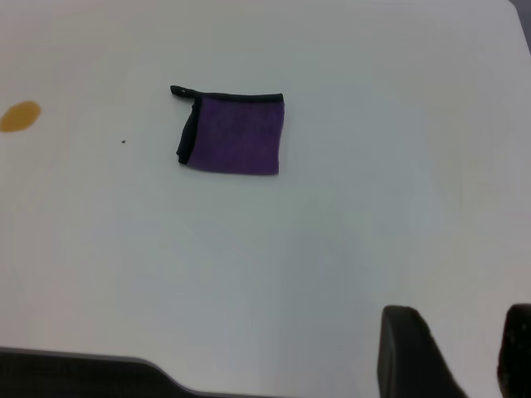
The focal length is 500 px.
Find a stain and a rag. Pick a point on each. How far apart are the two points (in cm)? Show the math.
Stain: at (21, 114), depth ~ 59.6 cm
Rag: at (234, 134), depth ~ 58.2 cm
Difference across the image ~ 25.1 cm
Depth difference = 59.6 - 58.2 = 1.4 cm
Distance = sqrt(difference across the image**2 + depth difference**2) = sqrt(25.1**2 + 1.4**2) = 25.1 cm
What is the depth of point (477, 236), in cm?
52.6
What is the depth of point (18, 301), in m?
0.48
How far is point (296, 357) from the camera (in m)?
0.46
